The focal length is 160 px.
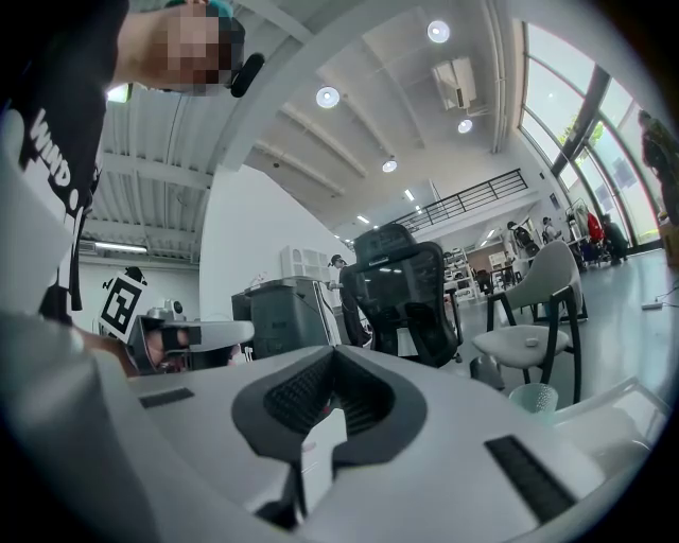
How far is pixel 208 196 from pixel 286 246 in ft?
4.549

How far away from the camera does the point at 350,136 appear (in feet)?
14.613

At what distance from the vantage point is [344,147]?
4.841 meters

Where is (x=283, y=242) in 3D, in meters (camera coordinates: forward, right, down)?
(2.732, -0.987, -0.460)

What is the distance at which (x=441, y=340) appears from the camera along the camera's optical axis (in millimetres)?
676

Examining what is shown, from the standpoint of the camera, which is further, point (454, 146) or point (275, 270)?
point (454, 146)

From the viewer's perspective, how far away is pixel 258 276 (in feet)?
4.091

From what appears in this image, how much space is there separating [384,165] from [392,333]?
5.413 meters

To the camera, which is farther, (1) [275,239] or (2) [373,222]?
(2) [373,222]

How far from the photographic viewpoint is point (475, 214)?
3.998 metres

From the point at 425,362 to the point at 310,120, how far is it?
6057 mm

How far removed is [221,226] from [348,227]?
6863mm

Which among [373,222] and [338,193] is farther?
[373,222]

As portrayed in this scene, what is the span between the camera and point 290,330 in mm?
1043

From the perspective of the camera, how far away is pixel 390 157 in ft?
16.411

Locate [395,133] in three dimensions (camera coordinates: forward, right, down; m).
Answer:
(4.176, 1.837, -4.456)

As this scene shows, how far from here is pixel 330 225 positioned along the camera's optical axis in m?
7.649
